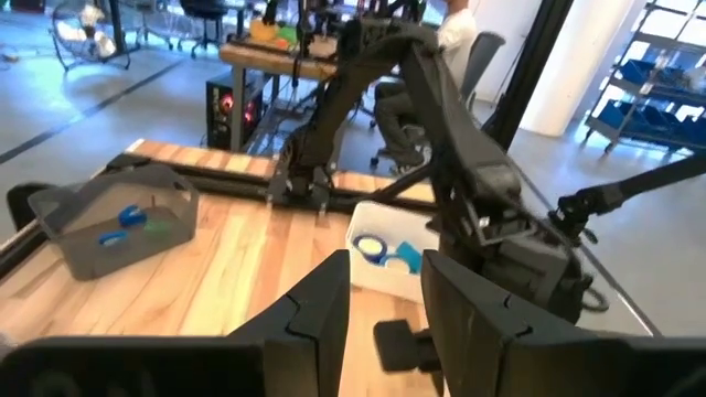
<question>Farther one, the spot at pixel [279, 261] or the spot at pixel [52, 143]?</question>
<answer>The spot at pixel [52, 143]</answer>
<question>I'd like the distance from the camera to the spot at pixel [601, 124]. Report lengths in centimetres. A rough figure will do.</question>
<answer>421 centimetres</answer>
<question>Less than 35 centimetres between the lens and the spot at pixel [92, 186]?</question>
<answer>No</answer>
